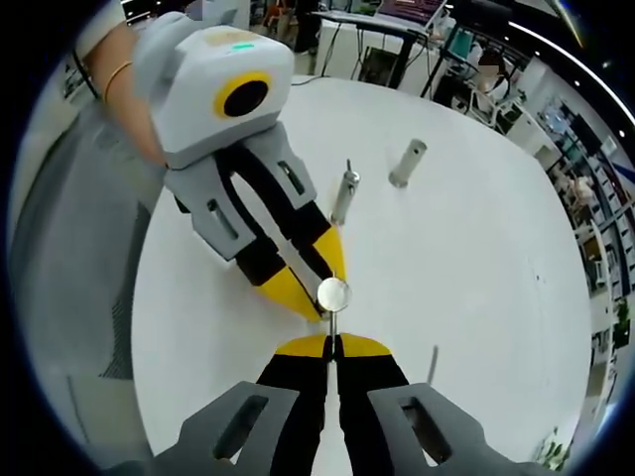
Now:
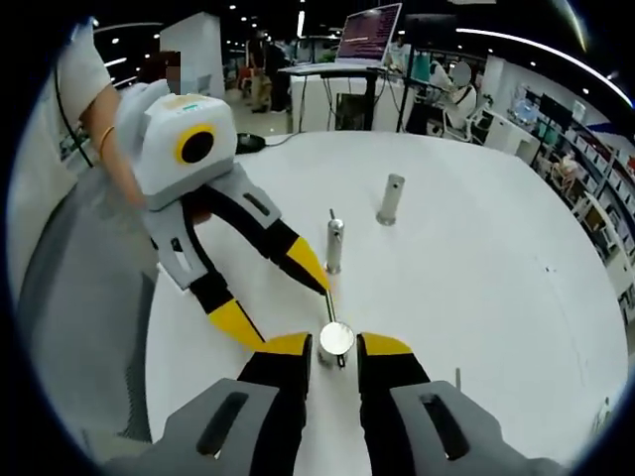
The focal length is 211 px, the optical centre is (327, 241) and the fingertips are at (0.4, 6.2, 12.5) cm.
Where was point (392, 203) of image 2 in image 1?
[408, 167]
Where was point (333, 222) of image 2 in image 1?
[350, 174]
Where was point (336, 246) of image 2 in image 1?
[347, 198]
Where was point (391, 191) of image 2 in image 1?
[410, 155]
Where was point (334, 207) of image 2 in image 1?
[351, 158]
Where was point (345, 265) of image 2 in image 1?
[351, 218]
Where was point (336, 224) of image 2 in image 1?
[352, 177]
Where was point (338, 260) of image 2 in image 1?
[345, 212]
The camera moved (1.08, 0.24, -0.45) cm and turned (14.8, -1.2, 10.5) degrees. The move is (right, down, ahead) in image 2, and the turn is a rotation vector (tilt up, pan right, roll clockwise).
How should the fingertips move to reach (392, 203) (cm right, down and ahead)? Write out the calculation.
In image 1: (408, 167)
Lens distortion: small
Without the rotation = (408, 167) rotated by (-14.8, 1.2, -10.5) degrees = (399, 211)
Shift in y = 211 − 203 = 8 px, too small to triangulate
Depth by eye ≈ 23.7 cm
Right of the camera ≈ 7.6 cm
Down from the camera ≈ -4.5 cm
Offset = (right, down, depth) − fingertips = (7.6, -4.5, 23.7) − (0.4, 6.2, 12.5) = (7.2, -10.7, 11.2) cm
If I closed now, would that point be between the fingertips? no
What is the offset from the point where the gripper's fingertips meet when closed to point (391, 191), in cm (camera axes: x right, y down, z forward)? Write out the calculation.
In image 1: (410, 155)
Lens distortion: too large to triangulate
Depth by eye ≈ 22.5 cm
Right of the camera ≈ 7.2 cm
Down from the camera ≈ -5.7 cm
Offset = (right, down, depth) − fingertips = (7.2, -5.7, 22.5) − (0.4, 6.2, 12.5) = (6.8, -11.9, 10.0) cm
If I closed now, would that point be between the fingertips? no
